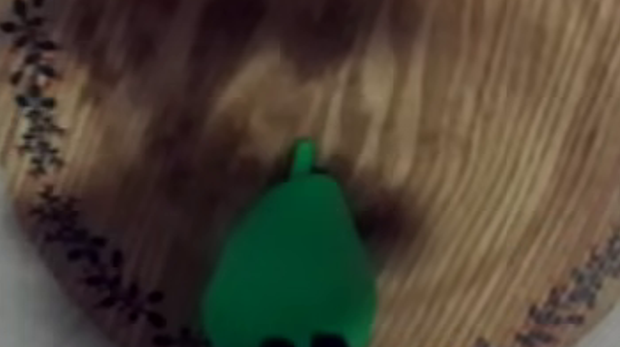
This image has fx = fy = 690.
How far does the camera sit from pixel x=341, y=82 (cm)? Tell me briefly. I'd say 27.4 cm.
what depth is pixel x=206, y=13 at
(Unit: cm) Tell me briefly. 27.2 cm, roughly.
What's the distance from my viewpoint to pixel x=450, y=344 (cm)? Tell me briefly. Roughly 27.6 cm.
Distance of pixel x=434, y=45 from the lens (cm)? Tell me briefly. About 27.2 cm.
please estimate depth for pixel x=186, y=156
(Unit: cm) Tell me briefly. Its depth is about 27.6 cm.
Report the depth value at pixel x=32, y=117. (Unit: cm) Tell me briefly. Its depth is about 26.9 cm.
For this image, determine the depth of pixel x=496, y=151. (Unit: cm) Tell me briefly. It's roughly 27.5 cm from the lens.
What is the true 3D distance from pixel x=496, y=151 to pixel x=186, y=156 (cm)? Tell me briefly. Somewhere around 12.6 cm.
